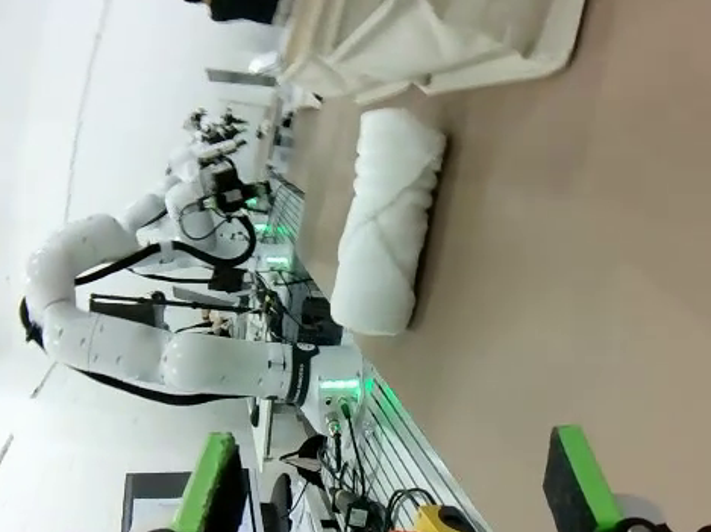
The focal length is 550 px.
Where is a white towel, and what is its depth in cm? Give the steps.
Location: (399, 153)
Opposite edges: (367, 334), (406, 110)
Size in the image = √((406 − 367)² + (334 − 110)²) = 227 px
Physical size ≈ 21.0 cm
Distance from the camera = focal length × physical size / size in the image = 550 × 21.0 / 227 = 50.9 cm
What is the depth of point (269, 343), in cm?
103.5
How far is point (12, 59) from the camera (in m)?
3.853
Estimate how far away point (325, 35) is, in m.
0.544
